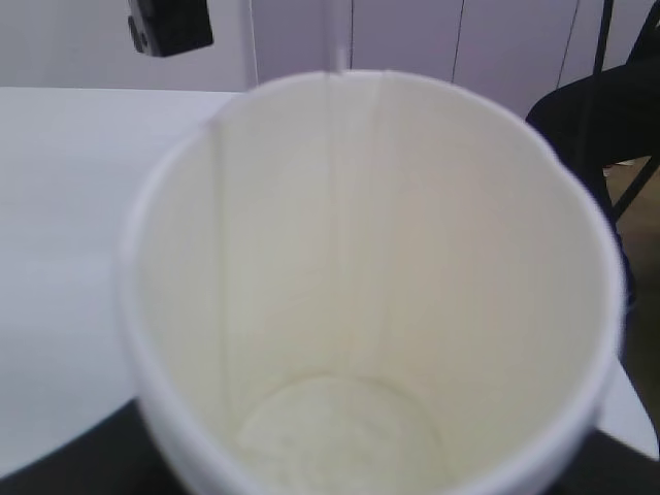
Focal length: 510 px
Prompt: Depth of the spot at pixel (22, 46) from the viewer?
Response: 69.1 centimeters

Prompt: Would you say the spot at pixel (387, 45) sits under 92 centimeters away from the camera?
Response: no

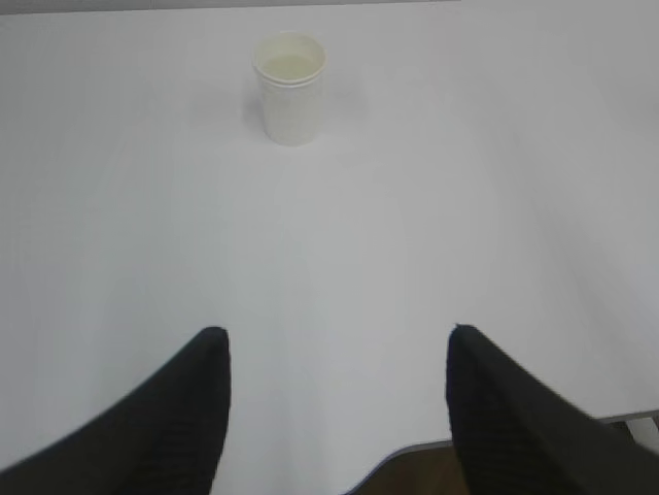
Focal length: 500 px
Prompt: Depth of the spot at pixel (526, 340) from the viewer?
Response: 38.7 centimeters

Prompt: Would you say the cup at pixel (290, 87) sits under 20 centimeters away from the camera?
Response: no

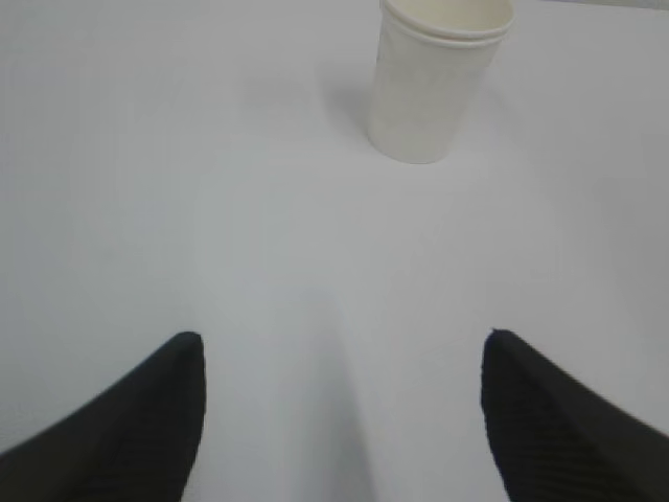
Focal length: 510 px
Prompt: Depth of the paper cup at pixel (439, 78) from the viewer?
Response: 26.2 centimeters

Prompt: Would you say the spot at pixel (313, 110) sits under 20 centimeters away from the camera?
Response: no

